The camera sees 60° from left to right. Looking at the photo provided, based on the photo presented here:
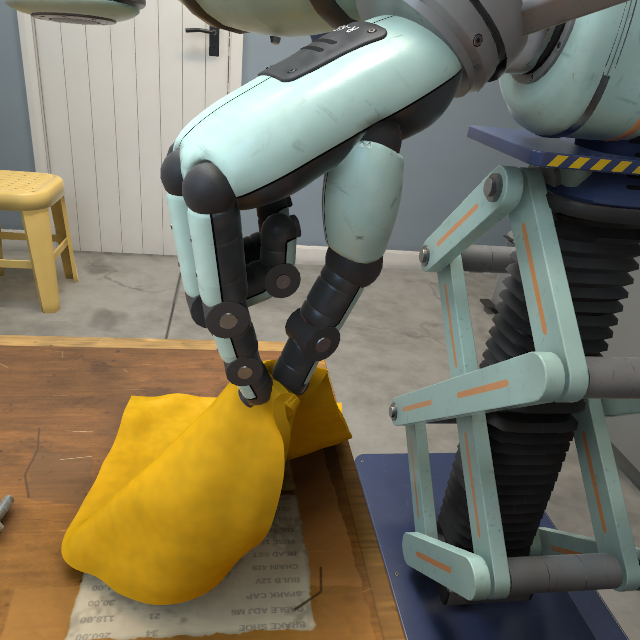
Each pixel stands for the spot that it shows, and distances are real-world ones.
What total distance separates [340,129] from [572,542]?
2.933 feet

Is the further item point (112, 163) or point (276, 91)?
point (112, 163)

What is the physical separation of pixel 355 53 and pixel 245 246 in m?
0.083

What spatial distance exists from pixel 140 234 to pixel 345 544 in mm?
2575

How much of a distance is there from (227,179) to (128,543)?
19.4cm

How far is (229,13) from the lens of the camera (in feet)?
0.838

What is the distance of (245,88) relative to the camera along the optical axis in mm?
188

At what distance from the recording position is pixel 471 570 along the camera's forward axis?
0.687 metres

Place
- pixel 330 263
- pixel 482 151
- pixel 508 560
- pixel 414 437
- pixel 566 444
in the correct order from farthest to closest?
pixel 482 151 → pixel 414 437 → pixel 566 444 → pixel 508 560 → pixel 330 263

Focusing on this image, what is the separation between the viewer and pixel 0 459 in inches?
14.42

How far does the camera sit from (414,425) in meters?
0.982

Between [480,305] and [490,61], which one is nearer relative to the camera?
[490,61]

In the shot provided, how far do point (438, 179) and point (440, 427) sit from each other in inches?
59.73

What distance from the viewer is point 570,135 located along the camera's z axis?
1.869ft

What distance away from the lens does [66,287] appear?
7.576 ft

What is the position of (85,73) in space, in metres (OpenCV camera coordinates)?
(-0.999, -1.050, 2.348)

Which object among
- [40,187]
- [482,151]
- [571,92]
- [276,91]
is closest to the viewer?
[276,91]

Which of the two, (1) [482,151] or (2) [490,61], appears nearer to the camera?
(2) [490,61]

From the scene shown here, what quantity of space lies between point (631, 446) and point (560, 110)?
125.7 cm

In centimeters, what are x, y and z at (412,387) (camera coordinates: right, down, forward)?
(31.5, 23.0, 187.5)

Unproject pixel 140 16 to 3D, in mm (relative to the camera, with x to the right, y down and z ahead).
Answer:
(-744, -1258, 2284)

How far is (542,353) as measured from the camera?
0.560m

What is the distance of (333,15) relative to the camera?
9.39 inches
